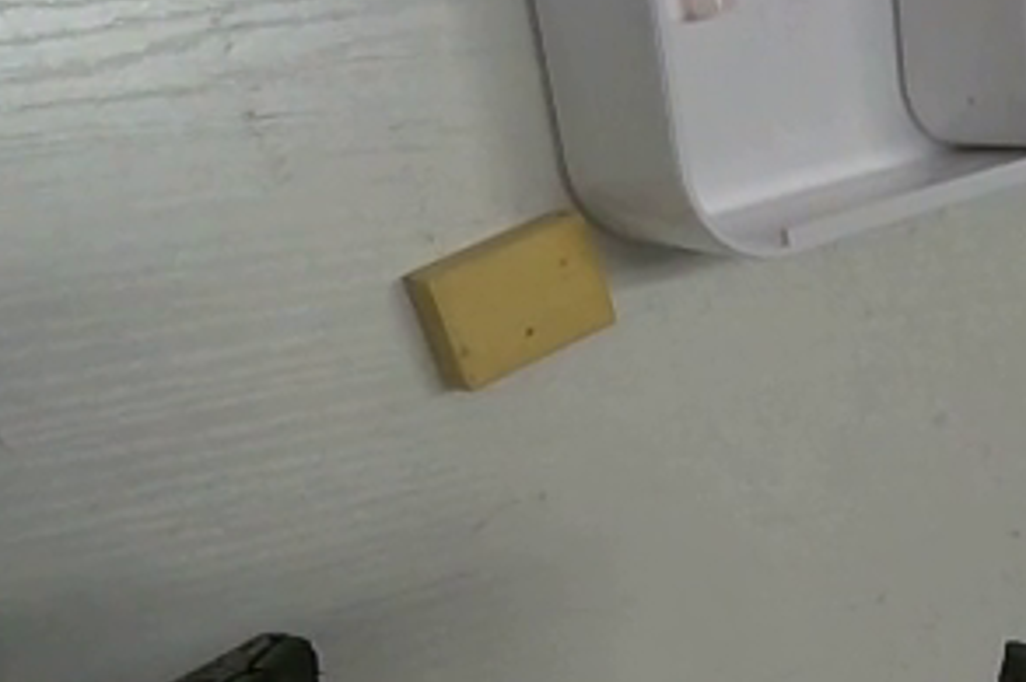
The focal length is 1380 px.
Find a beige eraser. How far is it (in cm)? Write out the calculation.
Location: (520, 295)
Edge pixels: (429, 336), (600, 266)
Size in pixels = sqrt((600 - 429)^2 + (336 - 266)^2) = 185 px
Real size ≈ 3.4 cm
Distance from the camera = focal length * real size / size in pixels = 1380 * 3.4 / 185 = 25.4 cm
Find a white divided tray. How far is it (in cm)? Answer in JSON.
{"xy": [985, 22], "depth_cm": 26.8}
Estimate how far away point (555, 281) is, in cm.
24.9
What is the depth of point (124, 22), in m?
0.21
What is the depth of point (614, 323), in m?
0.27
